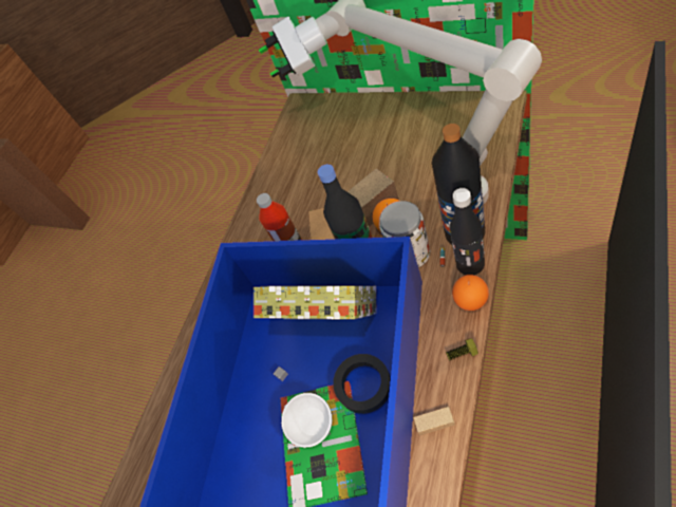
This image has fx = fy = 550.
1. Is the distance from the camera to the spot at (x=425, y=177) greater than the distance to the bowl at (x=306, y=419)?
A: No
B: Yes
B: Yes
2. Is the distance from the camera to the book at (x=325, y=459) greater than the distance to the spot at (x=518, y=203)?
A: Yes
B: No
B: No
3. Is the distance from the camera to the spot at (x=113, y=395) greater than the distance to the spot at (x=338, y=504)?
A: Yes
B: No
A: Yes
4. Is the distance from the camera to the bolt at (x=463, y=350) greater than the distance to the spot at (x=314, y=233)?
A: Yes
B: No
B: No
